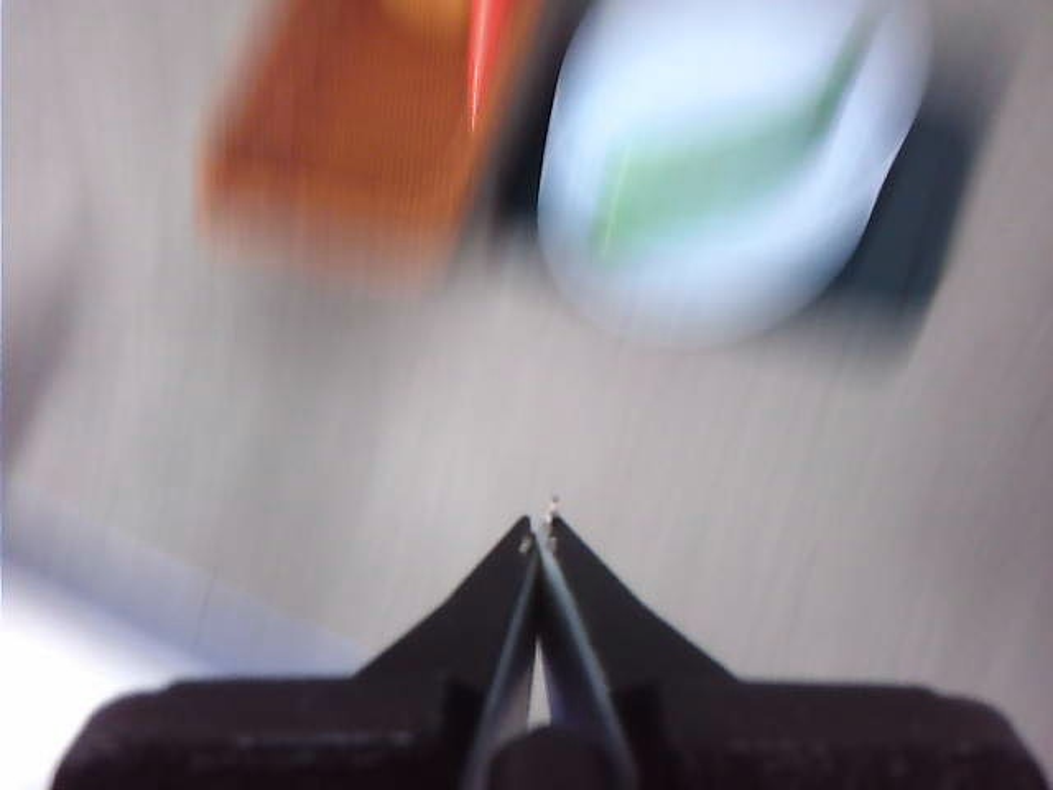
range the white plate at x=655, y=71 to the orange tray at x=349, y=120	22.2 centimetres
